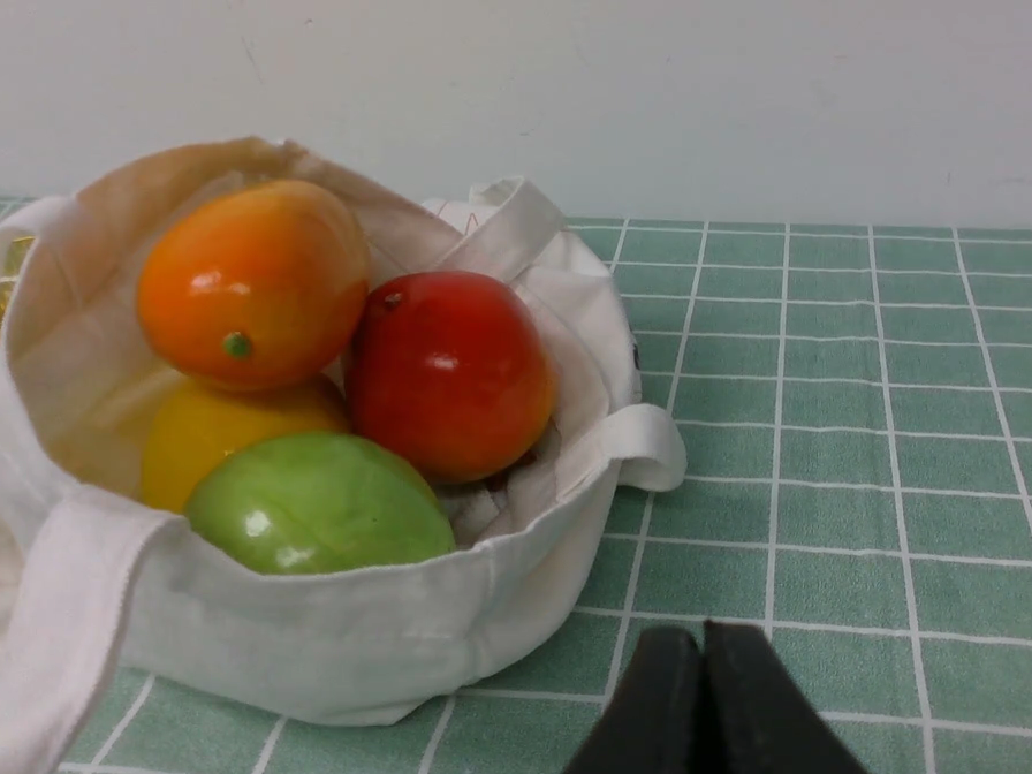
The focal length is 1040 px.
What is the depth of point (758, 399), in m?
0.472
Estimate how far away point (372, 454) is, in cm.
30.9
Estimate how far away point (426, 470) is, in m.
0.368
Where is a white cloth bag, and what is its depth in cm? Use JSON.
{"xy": [89, 585], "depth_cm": 21.4}
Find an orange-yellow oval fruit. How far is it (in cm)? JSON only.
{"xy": [253, 283], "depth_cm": 29.5}
